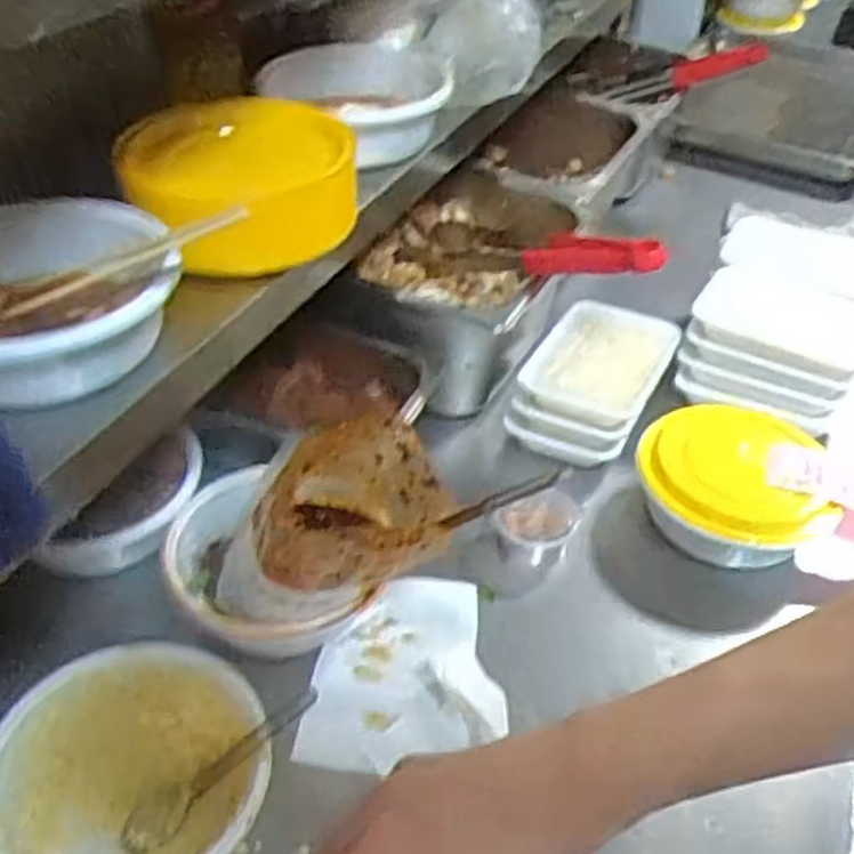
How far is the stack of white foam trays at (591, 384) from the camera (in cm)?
86.5
